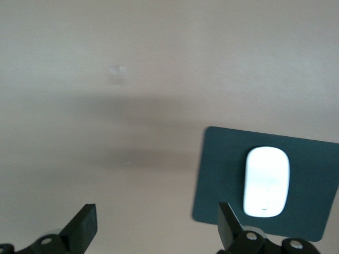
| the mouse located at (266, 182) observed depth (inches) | 11.5 |
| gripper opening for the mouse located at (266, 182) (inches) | 2.4 |
